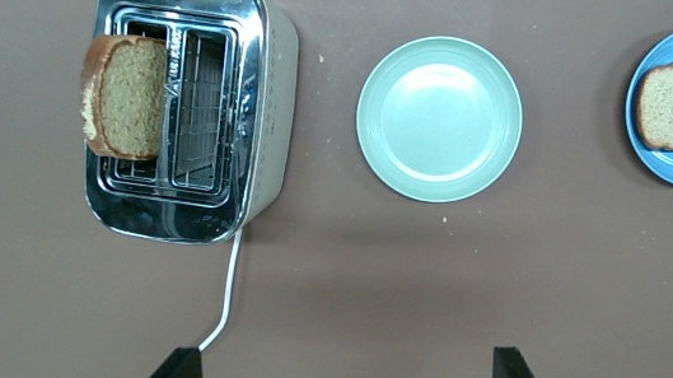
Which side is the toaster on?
left

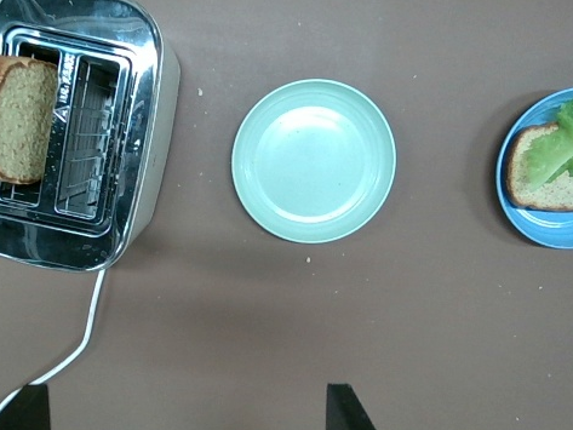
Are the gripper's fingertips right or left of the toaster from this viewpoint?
right

